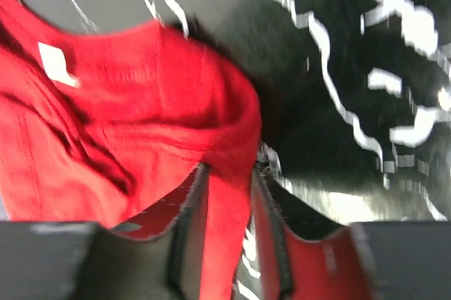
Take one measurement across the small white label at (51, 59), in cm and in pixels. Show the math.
True size: about 2.8 cm
Endpoints: (43, 43), (66, 85)
Size in pixels = sqrt((66 - 43)^2 + (85 - 43)^2) = 48 px
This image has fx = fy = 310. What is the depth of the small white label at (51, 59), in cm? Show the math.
Depth = focal length * true size / size in pixels = 310 * 2.8 / 48 = 18.1 cm
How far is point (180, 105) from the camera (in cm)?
15.0
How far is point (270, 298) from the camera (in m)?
0.08
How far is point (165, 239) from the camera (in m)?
0.06
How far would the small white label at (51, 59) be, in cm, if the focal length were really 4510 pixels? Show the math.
Depth = focal length * true size / size in pixels = 4510 * 2.8 / 48 = 263.1 cm
